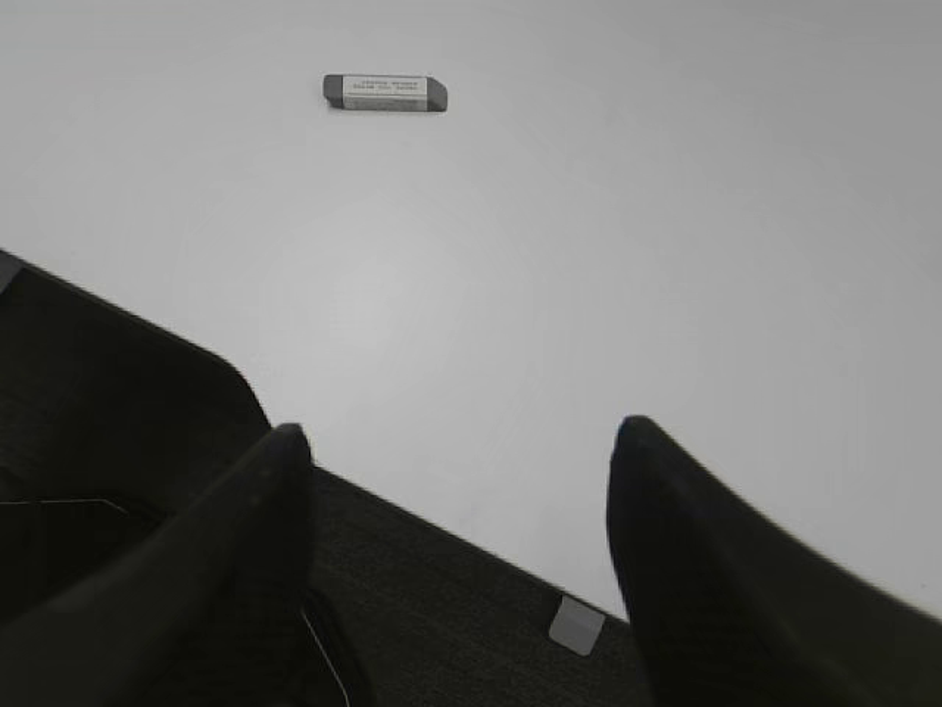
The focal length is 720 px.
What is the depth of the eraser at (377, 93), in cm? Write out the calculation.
Physical size ≈ 6.4 cm
Endpoints: (322, 92), (446, 95)
Size in the image = √((446 − 322)² + (95 − 92)²) = 124 px
Depth = focal length × physical size / size in the image = 720 × 6.4 / 124 = 37.2 cm
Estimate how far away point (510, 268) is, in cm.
35.3
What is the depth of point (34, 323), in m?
1.060
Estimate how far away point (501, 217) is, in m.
0.363
